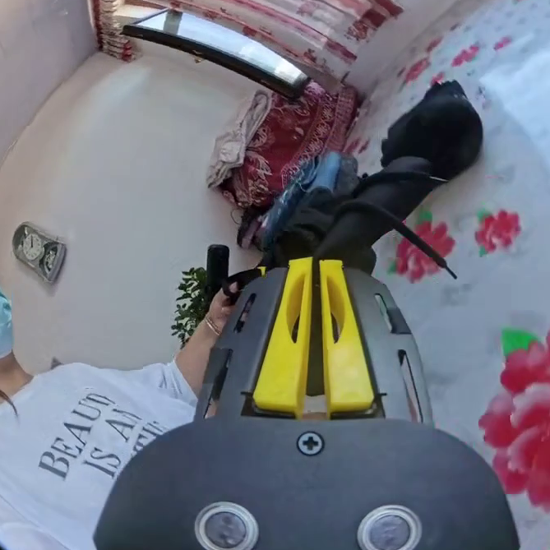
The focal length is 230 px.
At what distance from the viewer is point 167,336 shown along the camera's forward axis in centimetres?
158.8

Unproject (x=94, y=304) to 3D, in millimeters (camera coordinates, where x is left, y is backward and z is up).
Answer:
(1310, -1392, -220)

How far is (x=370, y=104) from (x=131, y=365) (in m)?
2.521

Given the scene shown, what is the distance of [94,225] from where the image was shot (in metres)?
1.415

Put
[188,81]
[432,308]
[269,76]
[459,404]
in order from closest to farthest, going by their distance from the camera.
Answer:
[459,404] < [432,308] < [269,76] < [188,81]

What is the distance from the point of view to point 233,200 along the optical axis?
1.742 metres

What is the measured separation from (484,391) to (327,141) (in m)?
1.649

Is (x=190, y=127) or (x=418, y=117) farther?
(x=190, y=127)

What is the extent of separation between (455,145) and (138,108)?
2.272 m

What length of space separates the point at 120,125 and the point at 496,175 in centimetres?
233.9

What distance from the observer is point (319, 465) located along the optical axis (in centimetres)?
4.2

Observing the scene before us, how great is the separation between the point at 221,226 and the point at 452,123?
1.673 m

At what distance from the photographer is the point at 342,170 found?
0.700 m

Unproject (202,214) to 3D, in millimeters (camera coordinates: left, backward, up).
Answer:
(577, -1758, 467)

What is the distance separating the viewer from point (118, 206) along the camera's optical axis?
4.902ft

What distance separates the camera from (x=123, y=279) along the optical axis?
1497mm

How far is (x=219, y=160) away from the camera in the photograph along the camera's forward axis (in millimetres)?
1417

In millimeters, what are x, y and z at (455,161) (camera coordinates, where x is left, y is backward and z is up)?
(-418, -399, 266)

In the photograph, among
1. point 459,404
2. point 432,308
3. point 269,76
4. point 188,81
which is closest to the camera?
point 459,404

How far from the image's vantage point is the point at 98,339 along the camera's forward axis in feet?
4.531

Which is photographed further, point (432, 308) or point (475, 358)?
point (432, 308)

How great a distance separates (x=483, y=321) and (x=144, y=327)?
182.0 cm

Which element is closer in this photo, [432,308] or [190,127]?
[432,308]
